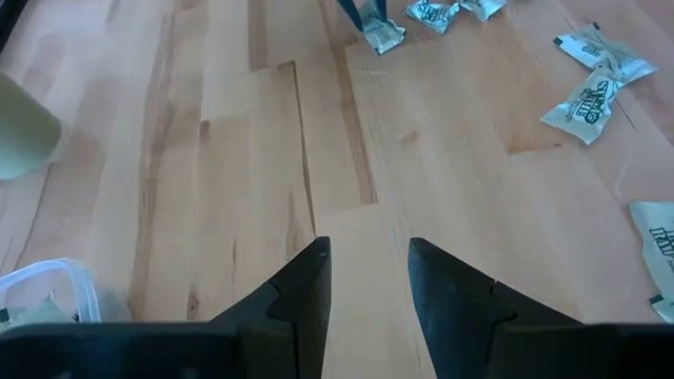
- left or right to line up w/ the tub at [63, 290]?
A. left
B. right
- A
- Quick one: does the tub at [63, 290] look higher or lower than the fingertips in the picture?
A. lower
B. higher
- A
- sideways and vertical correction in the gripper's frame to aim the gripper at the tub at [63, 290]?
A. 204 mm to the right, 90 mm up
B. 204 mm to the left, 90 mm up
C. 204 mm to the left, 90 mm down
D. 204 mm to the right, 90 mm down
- C
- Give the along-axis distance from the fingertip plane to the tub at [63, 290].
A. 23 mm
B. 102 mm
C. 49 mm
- B
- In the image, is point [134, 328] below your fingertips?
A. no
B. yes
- B
